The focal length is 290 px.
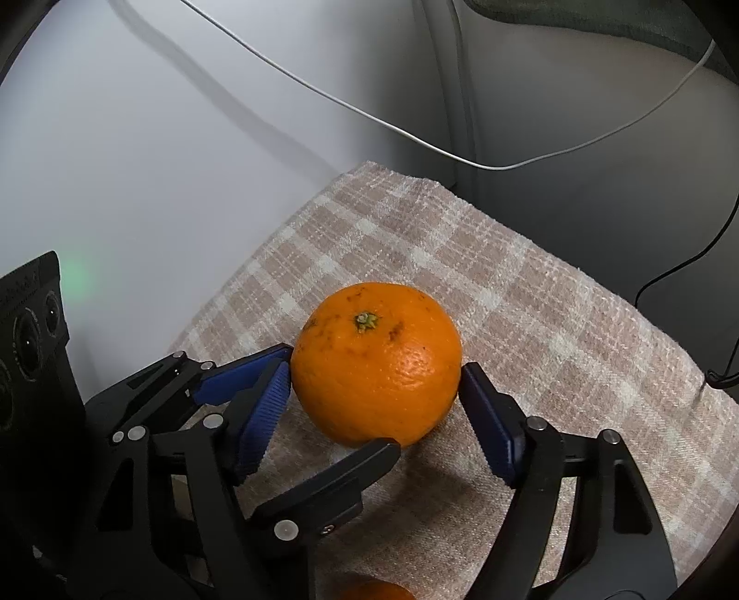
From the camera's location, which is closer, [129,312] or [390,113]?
[129,312]

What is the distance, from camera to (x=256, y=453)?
0.071 m

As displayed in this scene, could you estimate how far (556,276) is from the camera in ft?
0.446

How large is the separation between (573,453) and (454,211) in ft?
0.518

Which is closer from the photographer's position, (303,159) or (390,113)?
(303,159)

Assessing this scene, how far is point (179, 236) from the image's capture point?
171 millimetres

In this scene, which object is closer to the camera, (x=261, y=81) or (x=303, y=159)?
(x=261, y=81)

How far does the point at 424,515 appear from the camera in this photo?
3.90 inches

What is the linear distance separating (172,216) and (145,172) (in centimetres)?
3.9

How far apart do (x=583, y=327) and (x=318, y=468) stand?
15.4cm

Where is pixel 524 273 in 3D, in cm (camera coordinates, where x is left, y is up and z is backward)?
(-8.6, 1.0, -14.3)

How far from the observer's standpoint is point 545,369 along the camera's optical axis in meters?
0.116

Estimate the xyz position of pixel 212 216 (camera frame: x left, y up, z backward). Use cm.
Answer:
(11.8, 5.6, -18.3)

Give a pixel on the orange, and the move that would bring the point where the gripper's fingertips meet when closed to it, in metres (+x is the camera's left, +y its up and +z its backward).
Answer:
[377,363], offset (-0.001, 0.013, 0.037)

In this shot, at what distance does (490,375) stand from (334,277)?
111mm

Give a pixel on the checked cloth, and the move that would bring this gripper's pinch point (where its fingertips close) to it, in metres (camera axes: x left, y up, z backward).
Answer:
[531, 300], offset (-0.084, 0.032, -0.006)

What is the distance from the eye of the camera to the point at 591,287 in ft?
0.414

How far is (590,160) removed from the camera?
7.11 inches

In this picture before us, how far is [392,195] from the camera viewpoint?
20.1 cm
